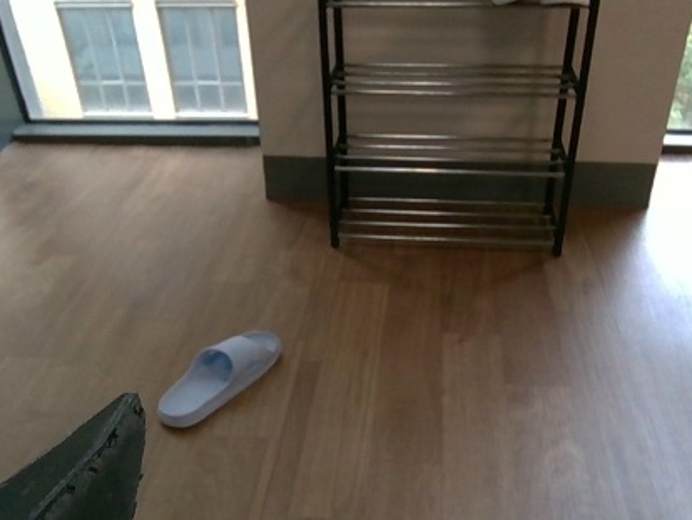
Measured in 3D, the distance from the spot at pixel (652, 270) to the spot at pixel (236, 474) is 90.5 cm.
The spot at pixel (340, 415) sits 98.7 cm from the camera.
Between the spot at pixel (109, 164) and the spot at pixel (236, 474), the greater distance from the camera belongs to the spot at pixel (109, 164).
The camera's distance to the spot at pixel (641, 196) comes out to 152.1 cm.
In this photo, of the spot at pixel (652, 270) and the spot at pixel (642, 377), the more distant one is the spot at pixel (652, 270).
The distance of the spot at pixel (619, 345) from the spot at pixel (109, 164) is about 132.7 cm.
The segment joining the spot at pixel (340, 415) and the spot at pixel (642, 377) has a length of 48.6 cm.
